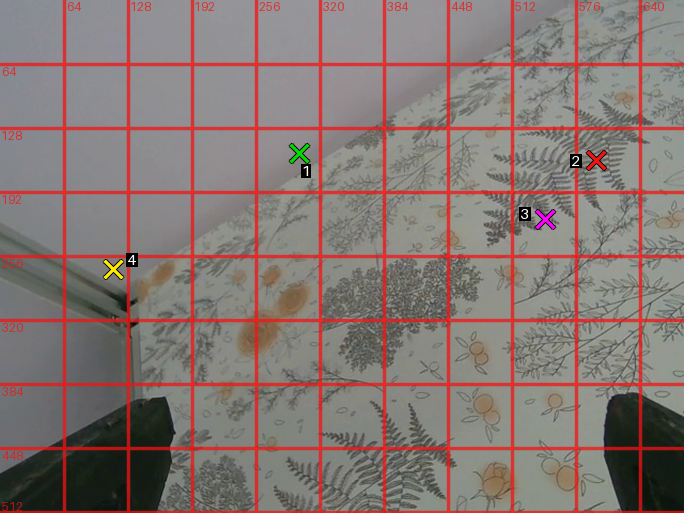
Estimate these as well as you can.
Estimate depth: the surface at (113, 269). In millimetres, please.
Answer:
The scene depth at the surface at (113, 269) is 515 mm.
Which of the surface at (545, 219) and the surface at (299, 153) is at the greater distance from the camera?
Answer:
Of the two, the surface at (545, 219) and the surface at (299, 153), the farther is the surface at (299, 153).
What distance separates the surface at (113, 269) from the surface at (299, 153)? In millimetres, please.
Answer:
As the crow flies, the surface at (113, 269) to the surface at (299, 153) is 237 mm.
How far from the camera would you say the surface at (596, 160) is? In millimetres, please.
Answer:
From where the picture was taken, the surface at (596, 160) is about 335 mm away.
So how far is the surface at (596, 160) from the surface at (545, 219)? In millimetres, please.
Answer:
The surface at (545, 219) lies at a distance from the surface at (596, 160) of about 63 mm.
